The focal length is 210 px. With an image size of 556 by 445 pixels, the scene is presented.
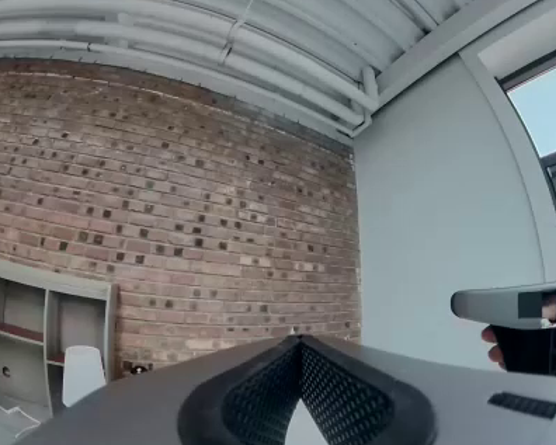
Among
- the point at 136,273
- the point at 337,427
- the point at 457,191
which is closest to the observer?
the point at 337,427

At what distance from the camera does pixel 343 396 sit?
0.210ft

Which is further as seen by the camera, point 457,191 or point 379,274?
point 379,274

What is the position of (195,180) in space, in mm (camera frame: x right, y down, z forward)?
(-426, -220, 1077)

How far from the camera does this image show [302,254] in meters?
1.229

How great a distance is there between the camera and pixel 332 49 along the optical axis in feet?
4.235

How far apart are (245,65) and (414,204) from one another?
4.316 ft

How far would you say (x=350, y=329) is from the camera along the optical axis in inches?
48.25

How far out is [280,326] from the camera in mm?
1045

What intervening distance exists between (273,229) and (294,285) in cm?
33.8

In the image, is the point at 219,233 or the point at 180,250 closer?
the point at 180,250

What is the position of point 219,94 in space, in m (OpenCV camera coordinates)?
(-0.397, -0.848, 1.301)

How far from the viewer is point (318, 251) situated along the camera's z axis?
128.2 cm

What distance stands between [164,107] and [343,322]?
5.546 feet

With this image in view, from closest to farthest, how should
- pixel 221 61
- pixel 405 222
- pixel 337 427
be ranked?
pixel 337 427 → pixel 221 61 → pixel 405 222

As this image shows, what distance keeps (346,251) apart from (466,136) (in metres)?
1.072

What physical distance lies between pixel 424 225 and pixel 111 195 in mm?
1669

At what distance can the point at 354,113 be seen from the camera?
1.358 meters

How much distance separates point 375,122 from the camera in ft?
5.250

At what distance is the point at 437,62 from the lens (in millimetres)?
1048

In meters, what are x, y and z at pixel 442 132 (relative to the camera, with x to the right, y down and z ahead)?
(1.039, -0.601, 1.084)

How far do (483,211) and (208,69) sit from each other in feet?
5.692

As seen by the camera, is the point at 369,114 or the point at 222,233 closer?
the point at 222,233
